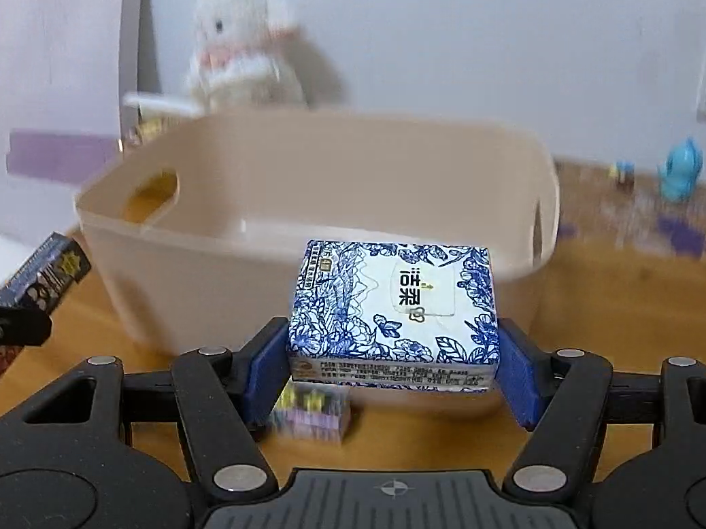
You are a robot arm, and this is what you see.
The blue-and-white floral tissue pack at (379, 314) and the blue toy at (681, 170) are 51.7 cm apart.
For the blue-and-white floral tissue pack, the width is 5.4 cm.
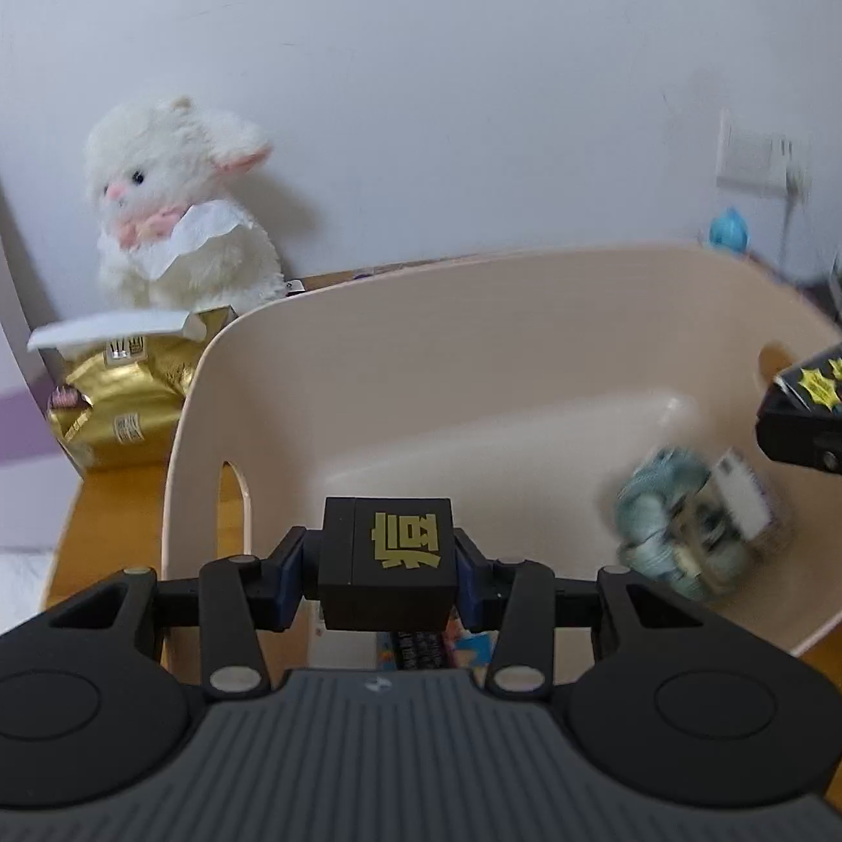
The small black box at (386, 554) and the beige plastic bin at (508, 387) are 16.8 cm apart.
For the small black box, the width is 3.7 cm.
